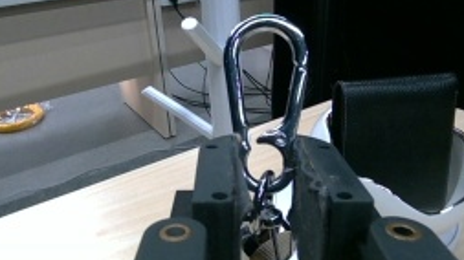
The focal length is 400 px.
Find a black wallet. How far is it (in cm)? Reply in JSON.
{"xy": [391, 127], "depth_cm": 30.0}
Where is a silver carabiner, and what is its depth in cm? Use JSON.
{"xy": [279, 136], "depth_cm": 12.6}
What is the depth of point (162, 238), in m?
0.068
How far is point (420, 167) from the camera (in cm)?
31.2
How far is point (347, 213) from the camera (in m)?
0.076
